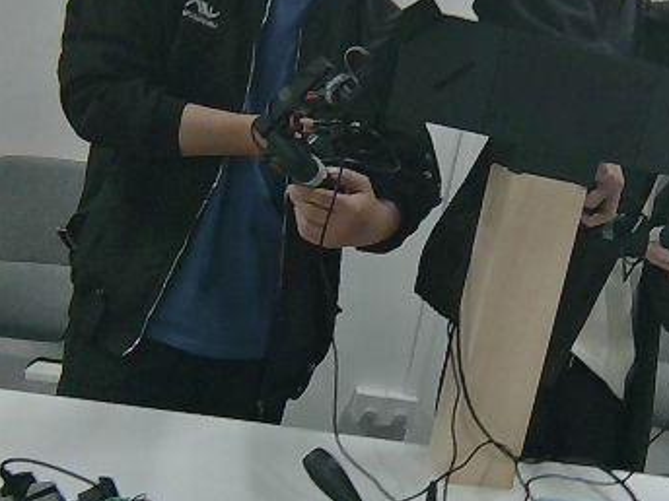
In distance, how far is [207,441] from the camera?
1.157 meters

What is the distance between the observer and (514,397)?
1.086 metres

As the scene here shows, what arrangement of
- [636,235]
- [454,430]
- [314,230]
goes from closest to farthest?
[454,430] → [314,230] → [636,235]

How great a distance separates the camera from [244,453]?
3.731 feet

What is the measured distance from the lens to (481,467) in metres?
1.097

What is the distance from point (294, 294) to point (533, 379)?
0.453m

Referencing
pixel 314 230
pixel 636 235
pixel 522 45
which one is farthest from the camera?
pixel 636 235

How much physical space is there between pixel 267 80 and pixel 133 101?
19.4cm

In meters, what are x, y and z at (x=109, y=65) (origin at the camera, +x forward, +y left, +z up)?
(1.301, 0.303, 0.251)

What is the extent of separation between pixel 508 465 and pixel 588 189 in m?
0.356

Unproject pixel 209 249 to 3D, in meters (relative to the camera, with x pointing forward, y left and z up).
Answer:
(1.379, 0.185, 0.000)

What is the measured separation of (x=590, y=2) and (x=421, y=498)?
0.734 meters

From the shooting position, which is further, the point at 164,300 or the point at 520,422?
the point at 164,300

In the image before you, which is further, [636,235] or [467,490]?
[636,235]

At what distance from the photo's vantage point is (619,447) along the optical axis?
148.6 centimetres

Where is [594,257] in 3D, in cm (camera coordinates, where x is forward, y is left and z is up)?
(128.4, -37.5, -0.9)

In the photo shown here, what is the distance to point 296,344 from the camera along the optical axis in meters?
1.427

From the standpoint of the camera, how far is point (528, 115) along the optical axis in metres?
1.025

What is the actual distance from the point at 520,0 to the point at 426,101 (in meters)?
0.334

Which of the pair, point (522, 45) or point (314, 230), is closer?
point (522, 45)

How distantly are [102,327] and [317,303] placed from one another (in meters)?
0.323

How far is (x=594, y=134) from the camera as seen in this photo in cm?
103.5

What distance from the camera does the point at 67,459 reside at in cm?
105.0
